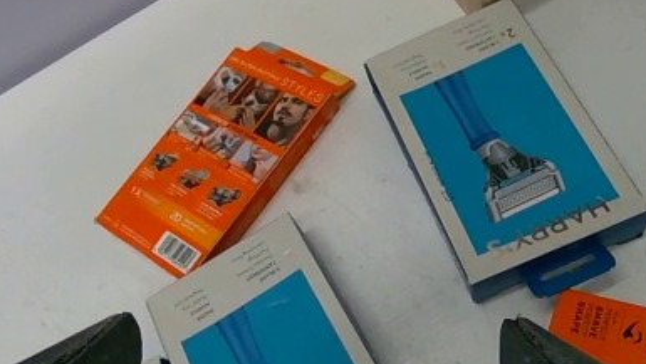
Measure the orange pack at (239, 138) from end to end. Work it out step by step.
Actual size ≈ 19.5 cm
Endpoints: (147, 254), (304, 57)
Size in pixels = √((304 − 147)² + (254 − 57)²) = 252 px
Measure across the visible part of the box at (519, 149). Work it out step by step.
Actual size ≈ 11.1 cm
Endpoints: (425, 194), (587, 117)
Size in pixels = √((587 − 425)² + (194 − 117)²) = 179 px
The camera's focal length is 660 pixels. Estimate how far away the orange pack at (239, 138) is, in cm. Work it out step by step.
Distance from the camera = focal length × actual size / size in pixels = 660 × 19.5 / 252 = 51.1 cm
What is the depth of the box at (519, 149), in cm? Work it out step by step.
Distance from the camera = focal length × actual size / size in pixels = 660 × 11.1 / 179 = 40.9 cm
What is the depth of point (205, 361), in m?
0.405
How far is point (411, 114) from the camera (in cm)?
44.1
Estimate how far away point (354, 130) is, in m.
0.487
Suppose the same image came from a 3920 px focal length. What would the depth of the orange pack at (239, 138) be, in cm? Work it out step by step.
Distance from the camera = focal length × actual size / size in pixels = 3920 × 19.5 / 252 = 303.3 cm
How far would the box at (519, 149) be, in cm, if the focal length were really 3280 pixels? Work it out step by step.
Distance from the camera = focal length × actual size / size in pixels = 3280 × 11.1 / 179 = 203.4 cm
